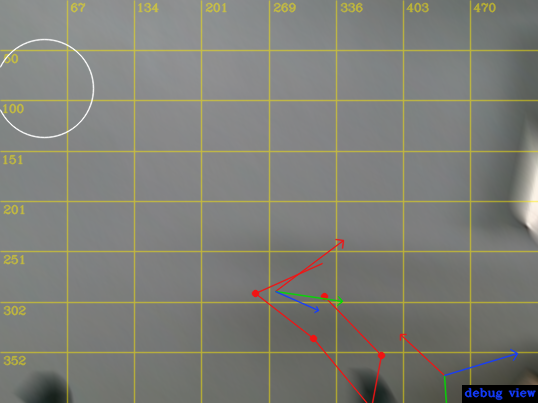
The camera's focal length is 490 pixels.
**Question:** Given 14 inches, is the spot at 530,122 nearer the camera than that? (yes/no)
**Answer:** No

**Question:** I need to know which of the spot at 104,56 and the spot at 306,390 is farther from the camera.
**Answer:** The spot at 306,390 is farther.

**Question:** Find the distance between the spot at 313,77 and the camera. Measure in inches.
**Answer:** The spot at 313,77 sits about 21.3 inches away.

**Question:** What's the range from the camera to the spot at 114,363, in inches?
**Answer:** The spot at 114,363 sits about 23.3 inches away.

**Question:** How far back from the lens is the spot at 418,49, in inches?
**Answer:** Somewhere near 21.2 inches.

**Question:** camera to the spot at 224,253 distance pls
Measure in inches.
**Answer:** Maybe 22.5 inches.

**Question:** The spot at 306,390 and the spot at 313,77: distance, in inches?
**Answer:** Somewhere around 14.8 inches.

